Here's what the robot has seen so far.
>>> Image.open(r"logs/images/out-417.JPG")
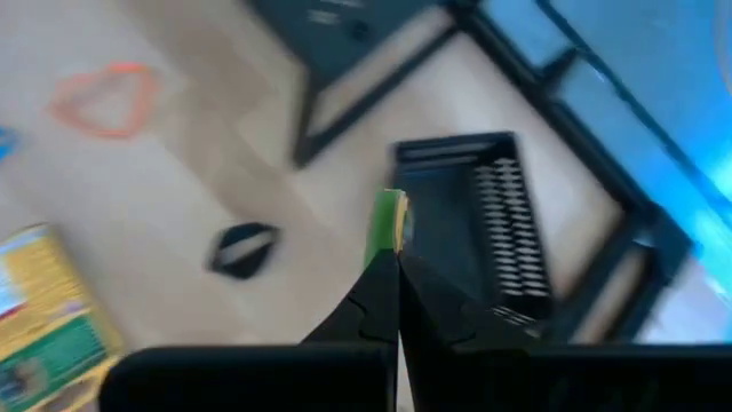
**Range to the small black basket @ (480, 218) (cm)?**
Approx. 34.0cm.

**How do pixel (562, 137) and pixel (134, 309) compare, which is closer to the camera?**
Pixel (134, 309).

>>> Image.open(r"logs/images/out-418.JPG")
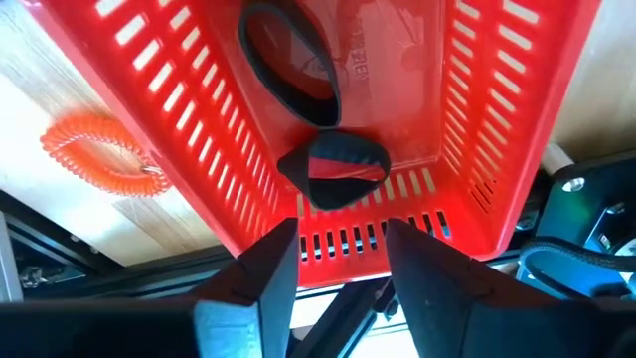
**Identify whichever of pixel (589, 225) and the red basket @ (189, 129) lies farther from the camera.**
Pixel (589, 225).

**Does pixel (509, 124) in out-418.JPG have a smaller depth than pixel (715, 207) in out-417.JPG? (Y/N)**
Y.

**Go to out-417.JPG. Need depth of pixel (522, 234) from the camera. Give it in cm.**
Approx. 31.5cm.

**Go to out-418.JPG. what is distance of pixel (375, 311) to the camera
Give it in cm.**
Approx. 17.8cm.

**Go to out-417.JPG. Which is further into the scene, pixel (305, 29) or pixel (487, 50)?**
Pixel (487, 50).

